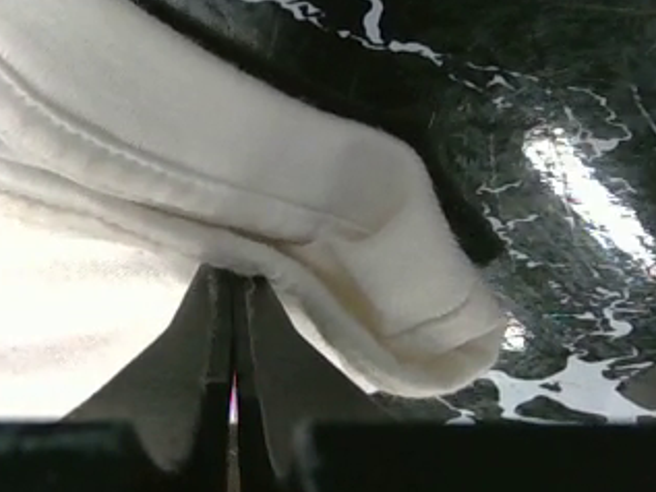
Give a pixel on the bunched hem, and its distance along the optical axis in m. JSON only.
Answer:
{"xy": [400, 273], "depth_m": 0.132}

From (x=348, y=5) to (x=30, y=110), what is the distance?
0.156ft

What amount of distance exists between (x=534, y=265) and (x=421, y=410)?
0.193 ft

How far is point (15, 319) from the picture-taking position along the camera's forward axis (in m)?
0.156

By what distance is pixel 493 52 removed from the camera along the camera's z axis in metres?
0.104

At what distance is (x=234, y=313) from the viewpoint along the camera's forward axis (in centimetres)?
12.0

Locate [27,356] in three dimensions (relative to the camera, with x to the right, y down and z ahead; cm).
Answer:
(-6.3, 2.3, 16.8)

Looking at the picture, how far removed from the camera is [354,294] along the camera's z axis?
13.6cm

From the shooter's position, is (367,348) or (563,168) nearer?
(563,168)

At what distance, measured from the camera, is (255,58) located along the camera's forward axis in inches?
4.30

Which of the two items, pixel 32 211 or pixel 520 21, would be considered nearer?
pixel 520 21

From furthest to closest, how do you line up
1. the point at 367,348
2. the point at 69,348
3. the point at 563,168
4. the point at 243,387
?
1. the point at 69,348
2. the point at 367,348
3. the point at 563,168
4. the point at 243,387

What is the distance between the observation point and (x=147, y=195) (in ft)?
0.402

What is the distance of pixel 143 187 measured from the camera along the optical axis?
12.1 cm

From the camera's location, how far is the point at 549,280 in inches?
5.53

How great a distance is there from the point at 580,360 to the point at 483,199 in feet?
0.161

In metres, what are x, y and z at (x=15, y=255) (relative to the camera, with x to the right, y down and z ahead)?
(-0.055, 0.002, 0.138)

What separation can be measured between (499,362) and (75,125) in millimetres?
94
